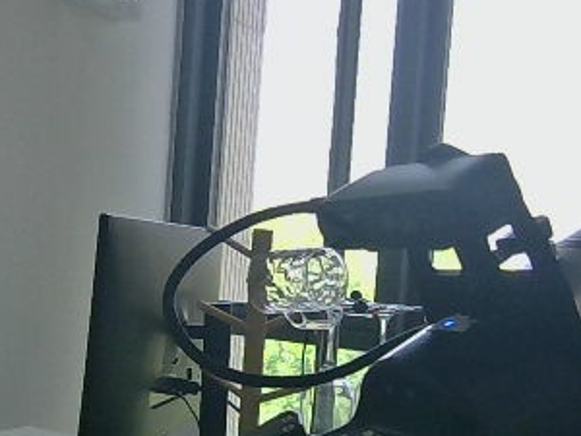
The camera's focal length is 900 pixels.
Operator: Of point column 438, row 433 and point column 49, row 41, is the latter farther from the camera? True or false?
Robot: True
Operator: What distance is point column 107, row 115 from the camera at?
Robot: 2.82 m
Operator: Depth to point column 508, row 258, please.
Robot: 0.34 m
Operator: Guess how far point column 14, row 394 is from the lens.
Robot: 2.51 m
